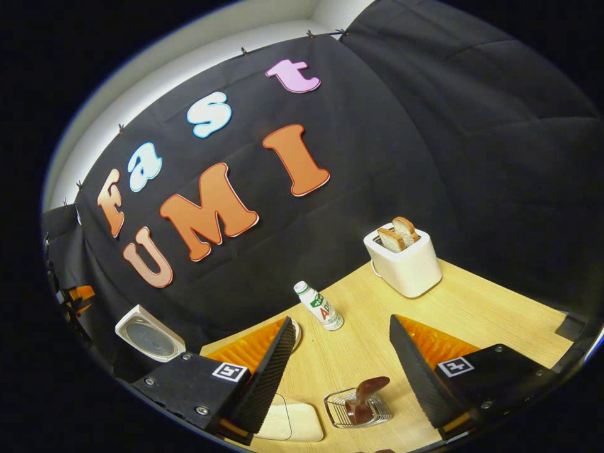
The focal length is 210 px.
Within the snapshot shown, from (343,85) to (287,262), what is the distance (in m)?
0.966

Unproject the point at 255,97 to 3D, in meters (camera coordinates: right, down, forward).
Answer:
(-0.238, -0.640, 0.710)

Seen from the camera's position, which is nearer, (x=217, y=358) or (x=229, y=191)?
(x=217, y=358)

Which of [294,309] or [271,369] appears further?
[294,309]

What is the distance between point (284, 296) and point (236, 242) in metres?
0.353

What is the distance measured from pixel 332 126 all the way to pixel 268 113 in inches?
11.31

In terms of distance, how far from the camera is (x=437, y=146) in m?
0.698

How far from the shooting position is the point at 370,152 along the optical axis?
31.33 inches

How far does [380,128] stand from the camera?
76.8cm

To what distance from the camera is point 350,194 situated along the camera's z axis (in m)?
0.838

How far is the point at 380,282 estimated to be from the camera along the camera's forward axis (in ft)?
1.847

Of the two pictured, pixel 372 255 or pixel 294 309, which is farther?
pixel 294 309

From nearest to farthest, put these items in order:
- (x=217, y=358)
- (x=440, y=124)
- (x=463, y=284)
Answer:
(x=217, y=358) → (x=463, y=284) → (x=440, y=124)

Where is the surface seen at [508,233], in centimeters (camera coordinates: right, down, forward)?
(85.4, 3.0, 51.6)

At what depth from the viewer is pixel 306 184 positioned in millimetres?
811

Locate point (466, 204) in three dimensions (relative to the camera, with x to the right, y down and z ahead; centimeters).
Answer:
(75.7, -12.6, 71.2)

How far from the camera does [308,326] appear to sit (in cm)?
56.2

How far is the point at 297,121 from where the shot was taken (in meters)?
0.760

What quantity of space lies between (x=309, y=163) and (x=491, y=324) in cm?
83.7

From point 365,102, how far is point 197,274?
1.179 metres

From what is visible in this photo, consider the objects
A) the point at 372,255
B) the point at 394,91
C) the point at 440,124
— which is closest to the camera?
the point at 372,255

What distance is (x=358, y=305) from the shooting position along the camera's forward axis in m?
0.526

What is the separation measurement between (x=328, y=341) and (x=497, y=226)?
85.2 centimetres
